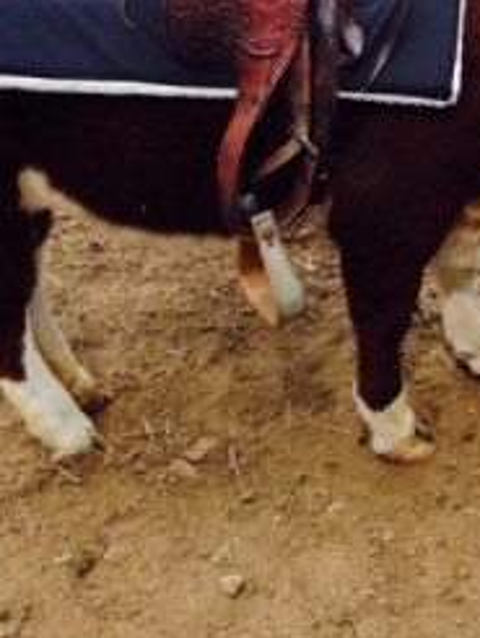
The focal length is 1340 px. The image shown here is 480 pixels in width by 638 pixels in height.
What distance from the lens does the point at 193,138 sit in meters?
3.24

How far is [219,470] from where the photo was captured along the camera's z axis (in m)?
3.79

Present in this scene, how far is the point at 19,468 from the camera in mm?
3904

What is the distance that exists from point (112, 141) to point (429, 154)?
0.77 meters

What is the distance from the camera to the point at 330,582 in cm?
339

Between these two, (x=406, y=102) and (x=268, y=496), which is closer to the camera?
(x=406, y=102)

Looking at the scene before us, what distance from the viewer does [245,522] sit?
11.8ft

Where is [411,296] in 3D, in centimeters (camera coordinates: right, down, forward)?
(44, -6, 344)

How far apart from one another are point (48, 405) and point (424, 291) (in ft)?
4.36

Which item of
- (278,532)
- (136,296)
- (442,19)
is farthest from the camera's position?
(136,296)

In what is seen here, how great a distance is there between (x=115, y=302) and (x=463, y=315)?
1243mm

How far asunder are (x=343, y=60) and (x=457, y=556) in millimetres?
1281

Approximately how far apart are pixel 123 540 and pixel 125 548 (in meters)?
0.03

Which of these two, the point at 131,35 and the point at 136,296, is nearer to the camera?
the point at 131,35

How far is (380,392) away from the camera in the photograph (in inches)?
141

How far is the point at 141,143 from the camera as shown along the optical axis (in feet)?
10.7

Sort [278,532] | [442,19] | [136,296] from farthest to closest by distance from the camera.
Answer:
[136,296], [278,532], [442,19]

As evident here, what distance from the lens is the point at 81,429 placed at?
3.84 metres

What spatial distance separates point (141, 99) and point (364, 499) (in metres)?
1.22

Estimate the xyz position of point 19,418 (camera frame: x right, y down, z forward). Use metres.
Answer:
(-0.65, 0.29, 4.06)

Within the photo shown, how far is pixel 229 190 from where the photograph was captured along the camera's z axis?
3.14 metres

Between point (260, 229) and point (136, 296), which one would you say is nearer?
point (260, 229)

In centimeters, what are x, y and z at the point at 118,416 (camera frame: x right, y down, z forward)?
(-36, 28, 405)
